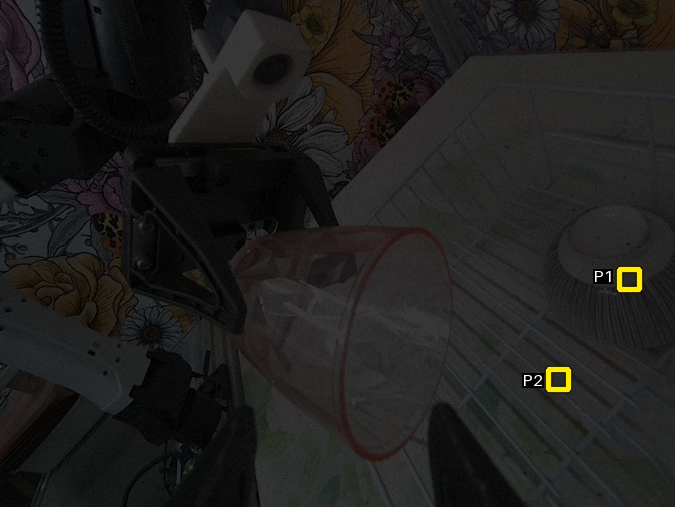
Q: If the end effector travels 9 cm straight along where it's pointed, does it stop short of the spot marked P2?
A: Yep
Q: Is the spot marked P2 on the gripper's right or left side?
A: Right
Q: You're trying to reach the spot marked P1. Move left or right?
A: Right
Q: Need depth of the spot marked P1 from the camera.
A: About 24.2 cm
